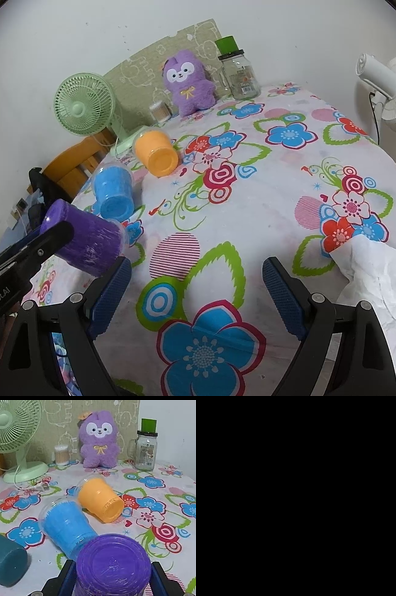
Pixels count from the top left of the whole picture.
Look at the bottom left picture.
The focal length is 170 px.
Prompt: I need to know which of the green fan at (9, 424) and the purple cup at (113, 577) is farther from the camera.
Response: The green fan is more distant.

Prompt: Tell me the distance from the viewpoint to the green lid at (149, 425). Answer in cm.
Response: The depth is 47.4 cm.

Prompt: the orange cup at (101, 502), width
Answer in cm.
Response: That'd be about 6.2 cm.

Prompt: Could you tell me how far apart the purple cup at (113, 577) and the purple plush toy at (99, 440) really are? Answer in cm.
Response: ~51.8 cm

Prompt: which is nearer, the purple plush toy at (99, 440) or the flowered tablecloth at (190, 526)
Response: The flowered tablecloth is the nearer one.

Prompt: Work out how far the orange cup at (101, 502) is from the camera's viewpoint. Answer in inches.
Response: It's about 11.4 in away.

